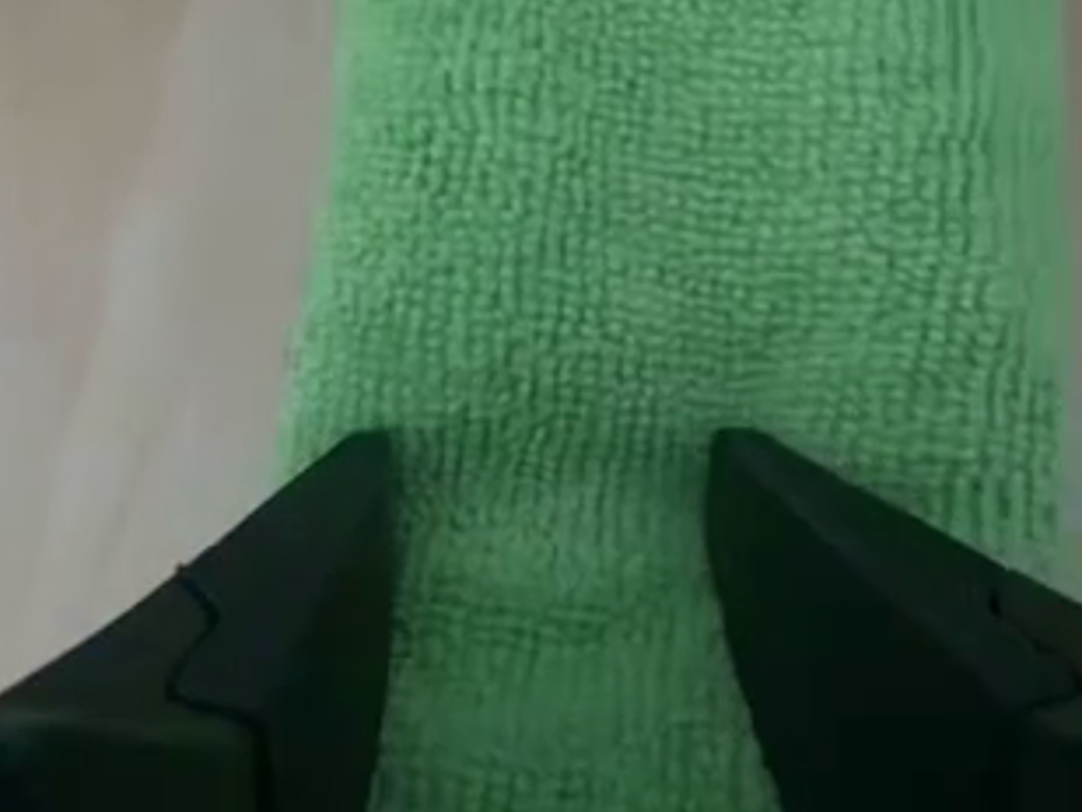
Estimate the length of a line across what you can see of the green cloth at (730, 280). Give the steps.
Actual span ≈ 7.6 cm
Opposite edges: (313, 280), (1062, 280)
Apparent span = 1062 - 313 = 749 px
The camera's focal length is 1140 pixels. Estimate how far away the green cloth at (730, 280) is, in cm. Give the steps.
Depth = focal length * actual span / apparent span = 1140 * 7.6 / 749 = 11.6 cm
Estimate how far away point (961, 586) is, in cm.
7.2
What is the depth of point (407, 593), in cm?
11.2
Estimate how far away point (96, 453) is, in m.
0.151
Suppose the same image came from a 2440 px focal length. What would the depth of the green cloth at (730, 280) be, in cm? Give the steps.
Depth = focal length * actual span / apparent span = 2440 * 7.6 / 749 = 24.8 cm
